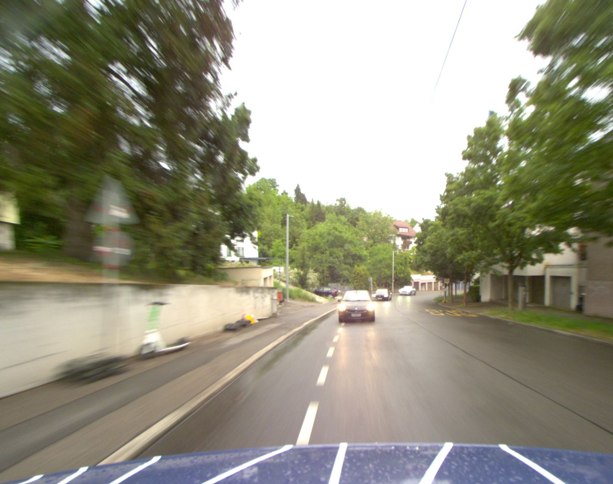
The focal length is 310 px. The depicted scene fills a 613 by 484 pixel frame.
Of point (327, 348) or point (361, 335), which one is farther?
point (361, 335)

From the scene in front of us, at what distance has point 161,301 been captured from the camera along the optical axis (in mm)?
7619

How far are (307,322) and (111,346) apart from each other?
30.4 feet

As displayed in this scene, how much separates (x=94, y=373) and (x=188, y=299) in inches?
155

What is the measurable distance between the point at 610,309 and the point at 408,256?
56757 millimetres

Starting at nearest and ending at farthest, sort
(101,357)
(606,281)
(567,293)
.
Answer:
1. (101,357)
2. (606,281)
3. (567,293)

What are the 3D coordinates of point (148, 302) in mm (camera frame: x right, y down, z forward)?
(-3409, 1367, 7199)

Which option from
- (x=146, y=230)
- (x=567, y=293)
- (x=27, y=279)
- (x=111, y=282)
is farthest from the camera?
(x=567, y=293)

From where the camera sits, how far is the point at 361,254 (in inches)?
2165

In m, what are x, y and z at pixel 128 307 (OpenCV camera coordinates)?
(-3.51, 1.34, 6.60)

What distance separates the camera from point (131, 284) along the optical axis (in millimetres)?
9212

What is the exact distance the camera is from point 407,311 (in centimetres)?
1908

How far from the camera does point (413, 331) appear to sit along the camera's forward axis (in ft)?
34.2

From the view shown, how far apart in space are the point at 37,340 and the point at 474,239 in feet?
65.3

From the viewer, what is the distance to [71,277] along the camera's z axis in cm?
794

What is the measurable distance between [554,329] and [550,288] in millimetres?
11507

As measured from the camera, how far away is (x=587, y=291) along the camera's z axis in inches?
539

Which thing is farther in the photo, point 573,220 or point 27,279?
point 573,220

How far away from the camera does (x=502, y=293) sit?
26.9 meters

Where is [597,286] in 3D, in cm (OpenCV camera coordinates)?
(1394, 202, 1316)

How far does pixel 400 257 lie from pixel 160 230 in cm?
5887

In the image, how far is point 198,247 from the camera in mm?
9949

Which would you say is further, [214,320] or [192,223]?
[214,320]
